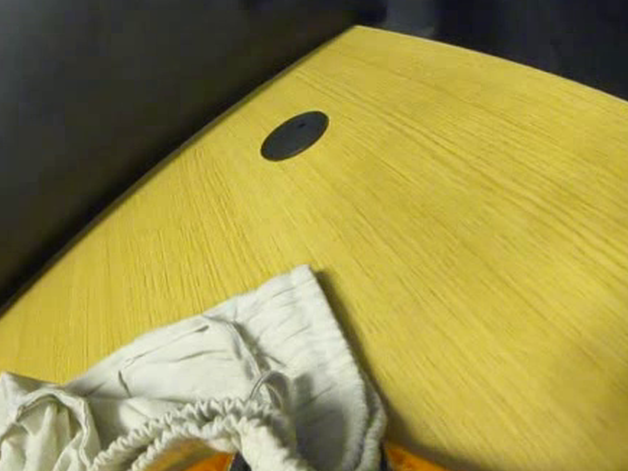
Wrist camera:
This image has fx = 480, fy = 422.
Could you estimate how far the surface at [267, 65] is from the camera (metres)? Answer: 0.452
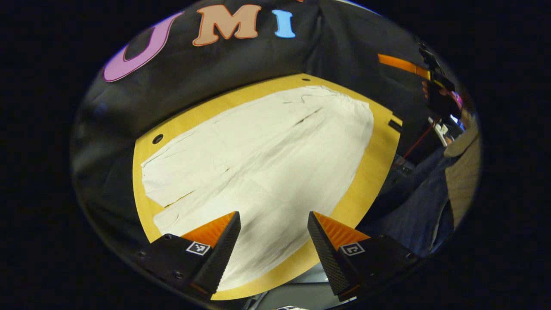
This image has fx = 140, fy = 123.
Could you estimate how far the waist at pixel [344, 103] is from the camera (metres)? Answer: 0.516
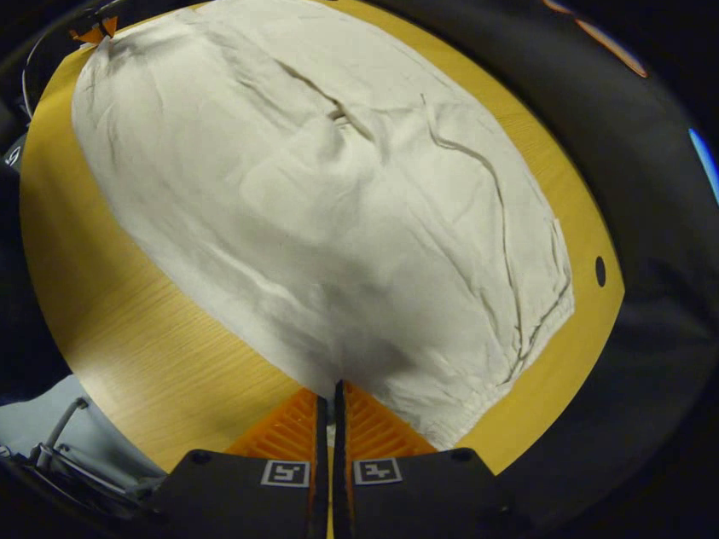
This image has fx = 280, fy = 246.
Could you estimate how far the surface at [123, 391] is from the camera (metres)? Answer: 0.136
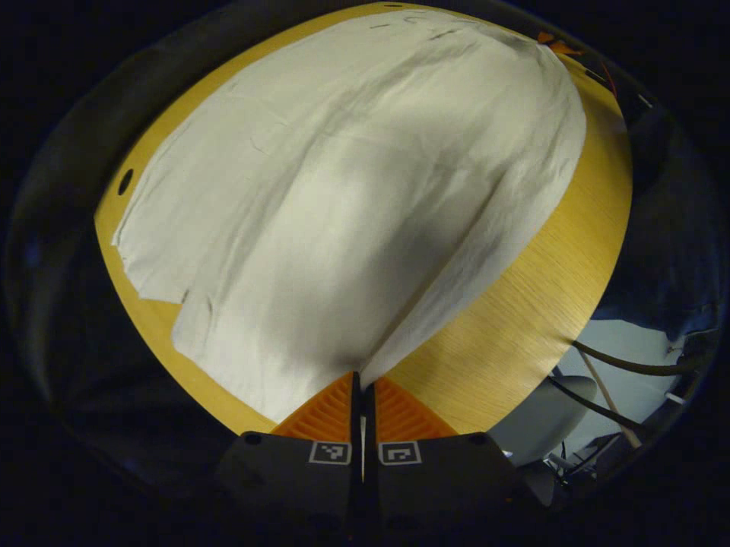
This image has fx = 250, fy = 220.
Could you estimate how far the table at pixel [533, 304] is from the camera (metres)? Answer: 0.131
